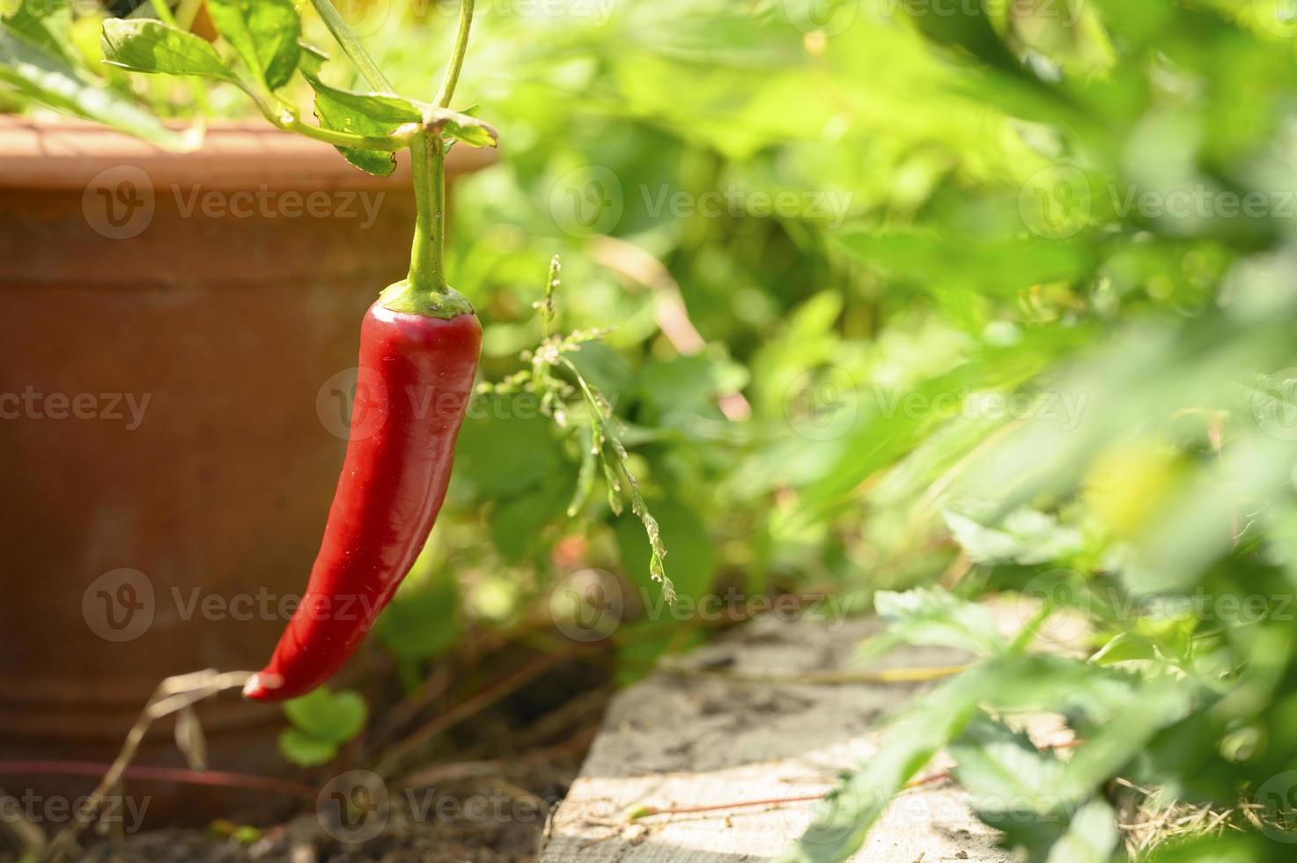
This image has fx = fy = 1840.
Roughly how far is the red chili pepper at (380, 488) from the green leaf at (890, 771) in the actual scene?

It comes to 14.0 centimeters.

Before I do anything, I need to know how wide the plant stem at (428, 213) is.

Around 0.7 centimeters across.

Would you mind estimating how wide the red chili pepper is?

Around 2.4 centimeters across.

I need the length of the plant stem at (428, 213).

3.6 centimeters, roughly.

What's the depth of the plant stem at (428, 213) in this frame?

Looks like 41.4 centimeters.

